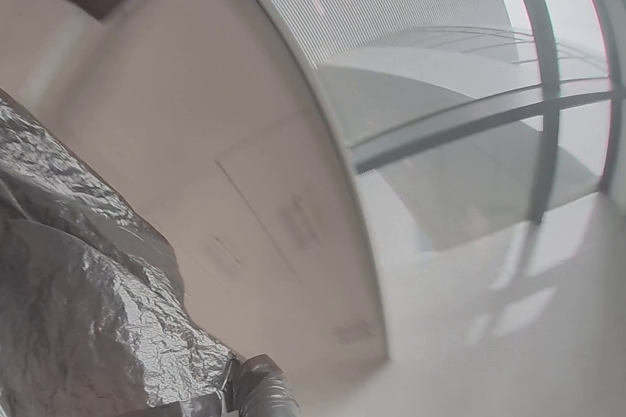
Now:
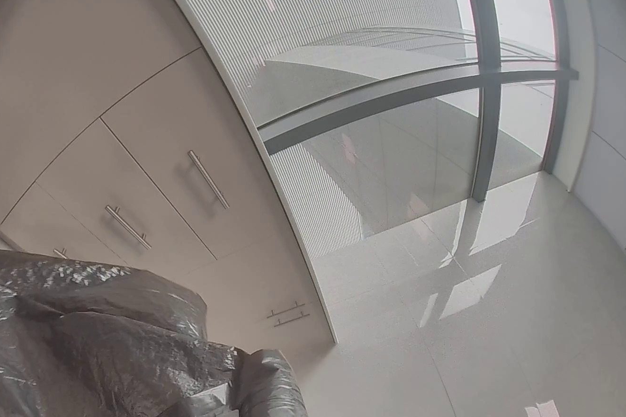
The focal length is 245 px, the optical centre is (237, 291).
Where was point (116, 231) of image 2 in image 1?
[214, 255]
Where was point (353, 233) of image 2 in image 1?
[415, 249]
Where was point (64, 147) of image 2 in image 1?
[175, 182]
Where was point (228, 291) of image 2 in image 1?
[305, 309]
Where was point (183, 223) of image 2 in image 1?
[277, 252]
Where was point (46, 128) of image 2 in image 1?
[157, 163]
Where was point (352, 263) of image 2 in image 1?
[412, 279]
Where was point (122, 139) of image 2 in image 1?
[232, 179]
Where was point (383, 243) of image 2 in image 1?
[444, 260]
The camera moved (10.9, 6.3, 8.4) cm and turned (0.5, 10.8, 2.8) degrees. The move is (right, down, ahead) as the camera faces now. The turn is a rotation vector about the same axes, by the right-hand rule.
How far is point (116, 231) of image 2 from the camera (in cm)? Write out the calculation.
Same point in image 1: (214, 255)
Lens distortion: too large to triangulate
Estimated depth ≈ 56.6 cm
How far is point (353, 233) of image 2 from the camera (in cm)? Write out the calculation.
Same point in image 1: (415, 249)
Lens distortion: too large to triangulate
Estimated depth ≈ 134.9 cm
